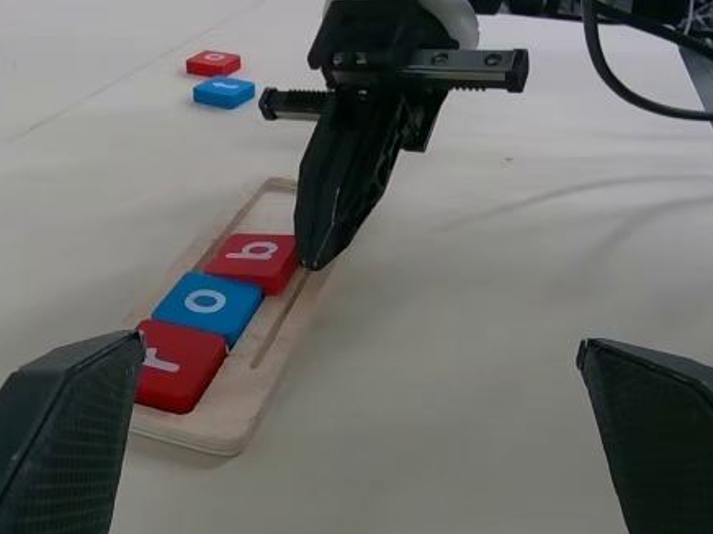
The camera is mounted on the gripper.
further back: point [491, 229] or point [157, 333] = point [491, 229]
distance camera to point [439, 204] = 319 mm
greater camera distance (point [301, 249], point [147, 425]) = point [301, 249]
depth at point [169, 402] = 188 mm
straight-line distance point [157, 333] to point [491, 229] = 164 mm
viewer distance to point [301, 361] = 214 mm
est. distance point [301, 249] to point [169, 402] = 81 mm
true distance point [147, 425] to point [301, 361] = 54 mm
